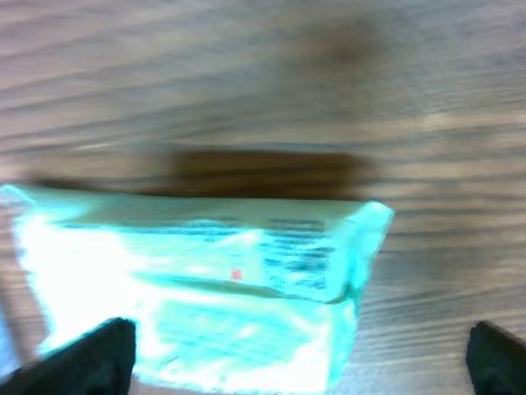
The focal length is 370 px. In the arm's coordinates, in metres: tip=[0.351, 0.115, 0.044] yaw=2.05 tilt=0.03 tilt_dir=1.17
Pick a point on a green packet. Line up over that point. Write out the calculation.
Green packet: pixel (236, 273)
Spot straight below the gripper: (302, 287)
Gap right in the image ≈ -0.020 m
Gap up in the image ≈ 0.003 m
Image right, in the arm's axes = (cos(yaw), sin(yaw)) = (cos(2.05), sin(2.05)) = (-0.461, 0.887)
Image up, in the arm's axes = (-sin(yaw), cos(yaw)) = (-0.887, -0.461)
Move = gap right · image right + gap up · image up = -0.020 · (-0.461, 0.887) + 0.003 · (-0.887, -0.461) = (0.007, -0.019) m
New position = tip + move = (0.351, 0.115) + (0.007, -0.019) = (0.358, 0.096) m
Distance to move = √(0.007² + (-0.019)²) = 0.02025 m
Lined up before moving (within 0.02 m)? 0.02025 ≥ 0.02, so no
